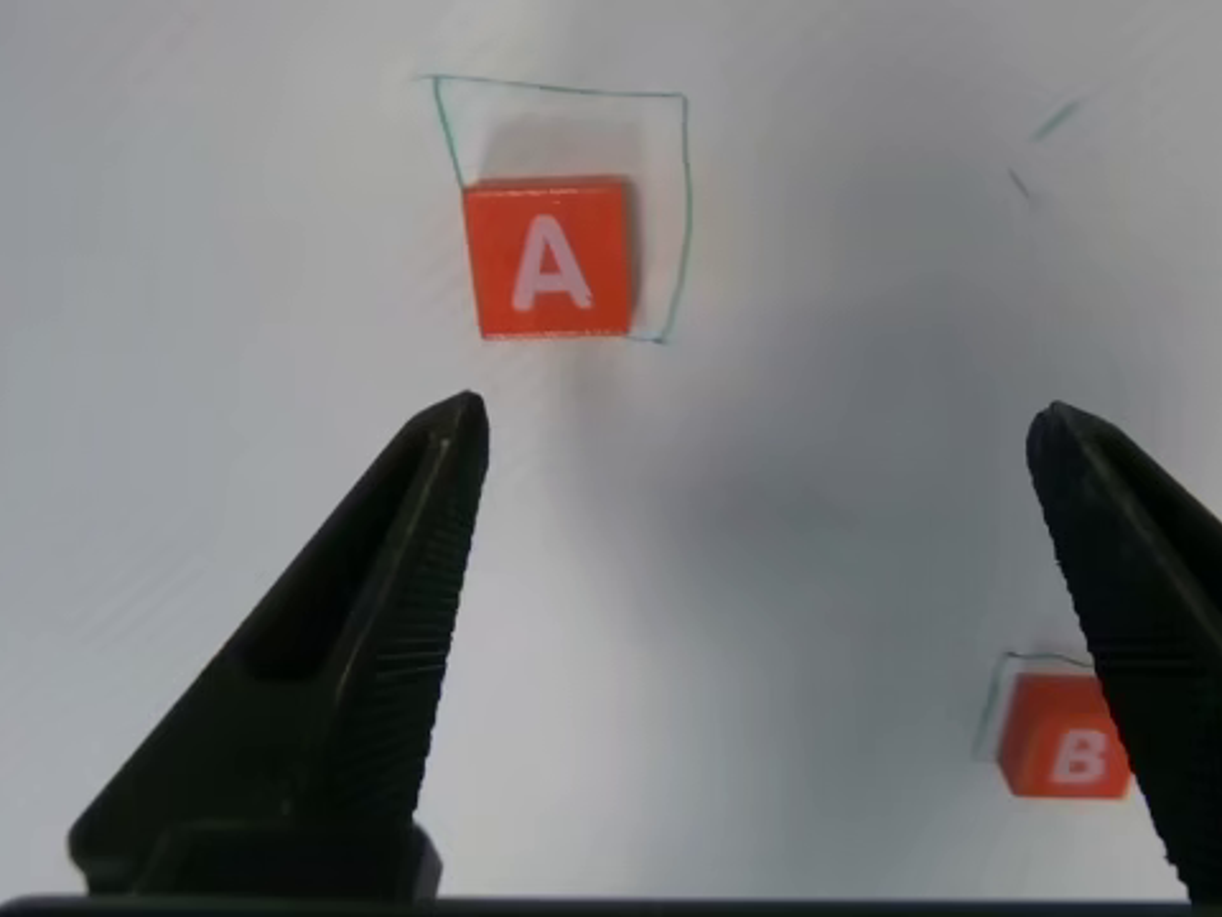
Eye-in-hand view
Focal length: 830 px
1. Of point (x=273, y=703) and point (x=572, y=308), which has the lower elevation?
point (x=572, y=308)
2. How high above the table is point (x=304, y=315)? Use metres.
0.000 m
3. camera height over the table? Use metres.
0.173 m
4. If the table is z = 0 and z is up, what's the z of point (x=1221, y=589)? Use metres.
0.098 m
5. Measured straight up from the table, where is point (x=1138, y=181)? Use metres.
0.000 m
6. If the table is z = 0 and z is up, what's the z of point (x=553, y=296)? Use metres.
0.015 m
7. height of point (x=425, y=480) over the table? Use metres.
0.079 m
